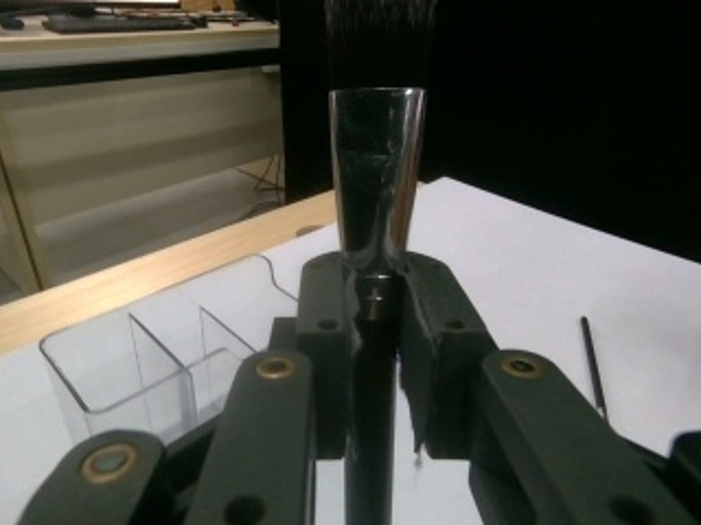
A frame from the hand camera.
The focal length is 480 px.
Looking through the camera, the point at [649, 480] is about 2 inches away.
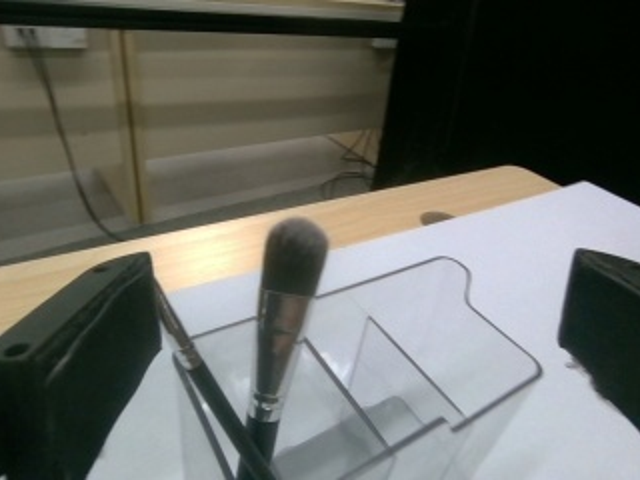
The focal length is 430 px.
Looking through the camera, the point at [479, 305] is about 13 inches away.
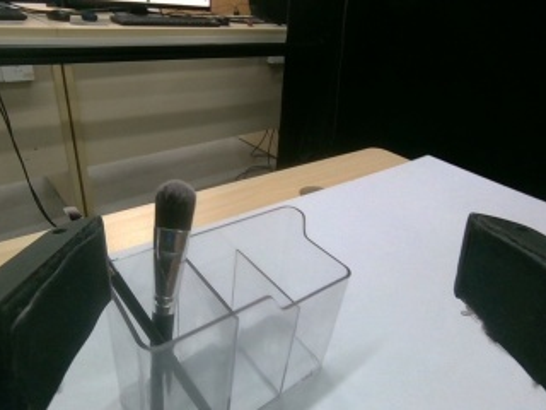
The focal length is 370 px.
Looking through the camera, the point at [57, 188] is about 57 inches away.
